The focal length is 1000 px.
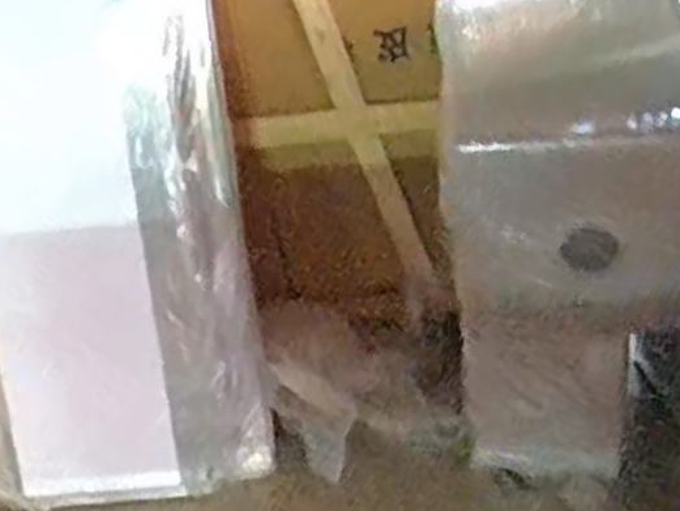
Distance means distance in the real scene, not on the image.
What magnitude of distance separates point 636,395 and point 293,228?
0.786 metres

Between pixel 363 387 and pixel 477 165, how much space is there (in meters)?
0.682

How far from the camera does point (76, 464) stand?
6.352 ft

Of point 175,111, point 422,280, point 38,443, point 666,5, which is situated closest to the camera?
point 666,5

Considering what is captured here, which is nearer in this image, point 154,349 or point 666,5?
point 666,5

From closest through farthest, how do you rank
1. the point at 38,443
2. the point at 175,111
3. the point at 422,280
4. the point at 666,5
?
the point at 666,5, the point at 175,111, the point at 38,443, the point at 422,280

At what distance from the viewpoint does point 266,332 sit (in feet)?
6.388

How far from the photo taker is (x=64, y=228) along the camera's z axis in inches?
70.63

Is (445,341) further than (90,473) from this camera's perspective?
Yes

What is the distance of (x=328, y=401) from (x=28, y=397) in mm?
556

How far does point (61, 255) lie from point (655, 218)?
1023mm

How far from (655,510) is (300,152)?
37.22 inches

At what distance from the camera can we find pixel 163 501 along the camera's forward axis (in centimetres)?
195.2

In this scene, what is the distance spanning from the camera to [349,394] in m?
1.978

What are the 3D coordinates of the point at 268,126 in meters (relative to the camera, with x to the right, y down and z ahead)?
(-0.143, -0.259, 1.999)

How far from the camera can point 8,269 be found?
181.3 cm

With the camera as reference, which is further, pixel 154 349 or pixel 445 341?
pixel 445 341

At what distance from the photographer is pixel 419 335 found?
7.047 ft

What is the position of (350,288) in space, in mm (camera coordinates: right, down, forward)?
(23, 69, 2144)

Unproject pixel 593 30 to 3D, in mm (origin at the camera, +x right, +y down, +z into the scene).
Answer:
(346, -306, 1338)

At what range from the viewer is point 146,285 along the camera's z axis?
1.818 m

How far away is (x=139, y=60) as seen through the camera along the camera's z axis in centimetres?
172.4

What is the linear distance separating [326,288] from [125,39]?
27.61 inches
